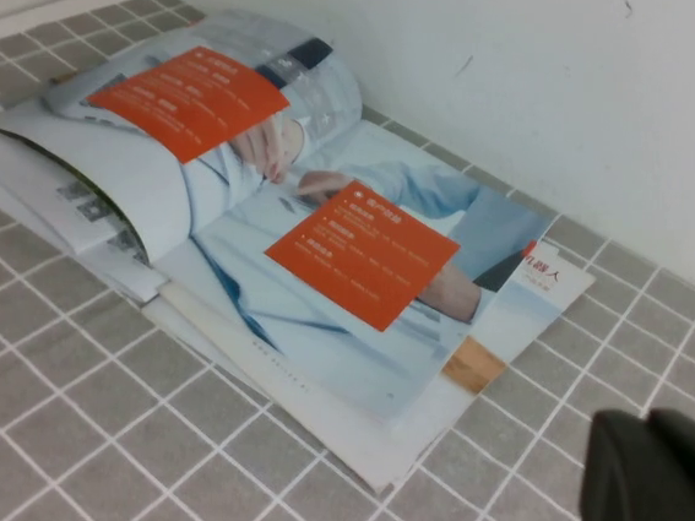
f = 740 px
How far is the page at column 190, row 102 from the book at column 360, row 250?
It's about 18.0 cm.
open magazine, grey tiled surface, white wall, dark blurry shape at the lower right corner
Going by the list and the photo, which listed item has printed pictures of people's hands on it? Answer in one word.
Magazine
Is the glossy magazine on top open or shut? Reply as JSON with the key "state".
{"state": "open"}
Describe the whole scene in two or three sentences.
Glossy printed magazines or brochures lie on a grey tiled surface with pale grout lines, next to a white wall. The visible pages show people's hands and light blue clothing, with orange-red panels of white text. A dark, blurry shape pokes into the lower right corner.
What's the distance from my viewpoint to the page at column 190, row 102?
Approximately 59.1 cm.
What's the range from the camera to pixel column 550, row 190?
67.4 cm from the camera.
